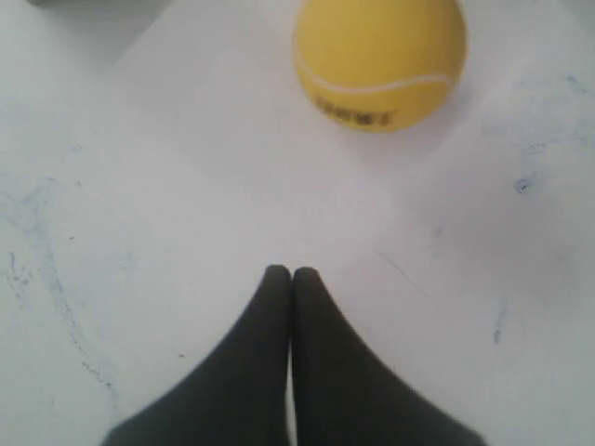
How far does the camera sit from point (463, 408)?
roughly 21.7 cm
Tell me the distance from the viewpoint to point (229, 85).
roughly 19.3 cm
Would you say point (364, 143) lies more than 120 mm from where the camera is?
yes
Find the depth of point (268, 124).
roughly 19.6 cm
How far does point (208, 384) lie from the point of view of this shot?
roughly 6.8 cm
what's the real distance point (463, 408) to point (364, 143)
roughly 13.3 cm
